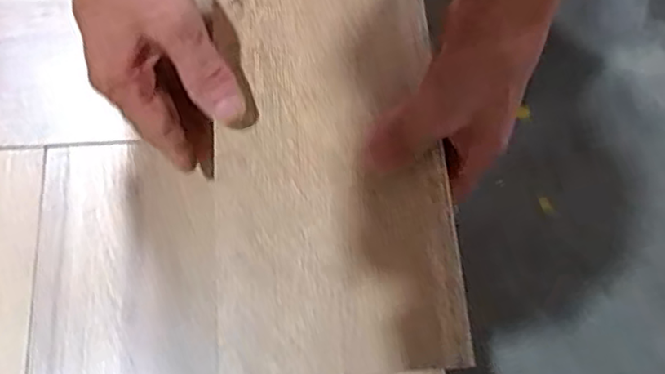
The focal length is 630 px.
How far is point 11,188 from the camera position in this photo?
0.437 meters

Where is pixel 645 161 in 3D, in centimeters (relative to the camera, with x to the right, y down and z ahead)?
(44.2, -3.7, 89.0)

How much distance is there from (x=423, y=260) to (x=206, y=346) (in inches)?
6.29

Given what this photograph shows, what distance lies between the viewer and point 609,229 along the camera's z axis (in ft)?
2.777

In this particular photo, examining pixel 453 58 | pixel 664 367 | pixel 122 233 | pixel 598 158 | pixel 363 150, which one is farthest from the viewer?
pixel 598 158

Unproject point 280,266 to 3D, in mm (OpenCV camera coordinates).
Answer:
(-28, 42, 340)

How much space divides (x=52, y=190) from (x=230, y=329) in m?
0.191

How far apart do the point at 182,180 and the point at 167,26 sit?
0.144 meters

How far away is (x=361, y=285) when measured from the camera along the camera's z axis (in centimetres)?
33.9

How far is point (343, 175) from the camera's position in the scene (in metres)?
0.356

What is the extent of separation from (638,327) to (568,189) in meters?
0.194

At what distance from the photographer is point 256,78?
1.218 ft

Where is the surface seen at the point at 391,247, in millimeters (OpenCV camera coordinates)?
(32, 33, 345)

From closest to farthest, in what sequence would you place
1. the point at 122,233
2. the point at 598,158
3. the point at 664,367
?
the point at 122,233, the point at 664,367, the point at 598,158

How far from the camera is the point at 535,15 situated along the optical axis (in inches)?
12.53

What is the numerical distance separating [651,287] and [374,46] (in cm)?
62.6

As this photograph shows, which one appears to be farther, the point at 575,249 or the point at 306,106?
the point at 575,249

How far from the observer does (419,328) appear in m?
0.334

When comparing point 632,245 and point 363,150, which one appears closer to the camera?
point 363,150

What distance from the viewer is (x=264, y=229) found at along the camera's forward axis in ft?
1.136

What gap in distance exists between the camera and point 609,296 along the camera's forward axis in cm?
82.4

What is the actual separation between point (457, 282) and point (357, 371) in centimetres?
7.0

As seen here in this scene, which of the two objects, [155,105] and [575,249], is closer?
[155,105]
